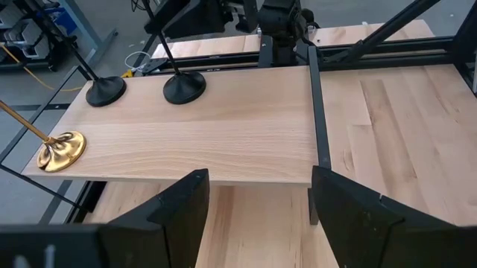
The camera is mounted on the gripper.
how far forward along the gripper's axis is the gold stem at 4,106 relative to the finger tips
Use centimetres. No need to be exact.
18
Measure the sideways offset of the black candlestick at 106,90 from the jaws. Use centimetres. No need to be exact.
23 to the left
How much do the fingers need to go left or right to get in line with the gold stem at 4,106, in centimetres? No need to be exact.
29 to the left
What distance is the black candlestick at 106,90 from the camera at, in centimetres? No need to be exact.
39
